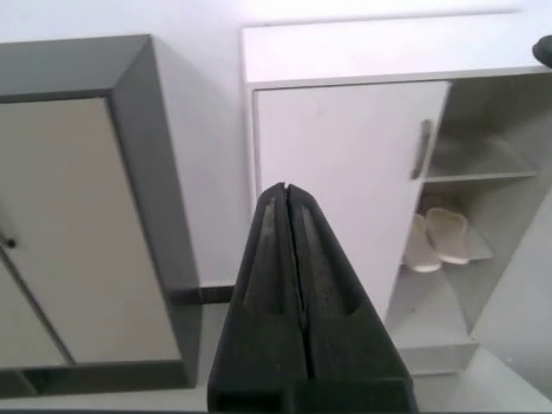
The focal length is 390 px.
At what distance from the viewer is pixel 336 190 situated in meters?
0.58

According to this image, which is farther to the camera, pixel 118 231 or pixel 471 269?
pixel 471 269

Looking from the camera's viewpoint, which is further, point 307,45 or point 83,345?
point 83,345

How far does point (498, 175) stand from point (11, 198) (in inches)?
30.19

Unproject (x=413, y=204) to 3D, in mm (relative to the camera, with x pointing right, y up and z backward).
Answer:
(206, 4, -607)

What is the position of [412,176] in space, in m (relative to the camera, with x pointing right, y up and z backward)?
(0.193, 0.044, -0.572)

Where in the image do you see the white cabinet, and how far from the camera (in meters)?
(374,50), 0.557 meters

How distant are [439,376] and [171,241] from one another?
723mm

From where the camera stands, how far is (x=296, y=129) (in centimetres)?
51.4

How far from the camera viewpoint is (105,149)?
1.658 feet

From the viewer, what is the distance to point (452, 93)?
78.9 centimetres

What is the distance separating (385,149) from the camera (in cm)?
54.3

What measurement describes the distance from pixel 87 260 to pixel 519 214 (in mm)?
750

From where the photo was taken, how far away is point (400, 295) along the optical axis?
964mm

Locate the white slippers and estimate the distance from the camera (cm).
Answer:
[439,237], 82.3 cm

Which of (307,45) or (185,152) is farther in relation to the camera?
(185,152)

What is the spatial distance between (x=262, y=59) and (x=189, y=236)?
52.5 centimetres

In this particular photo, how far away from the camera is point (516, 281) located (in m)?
0.74

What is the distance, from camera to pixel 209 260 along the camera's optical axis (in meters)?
1.02
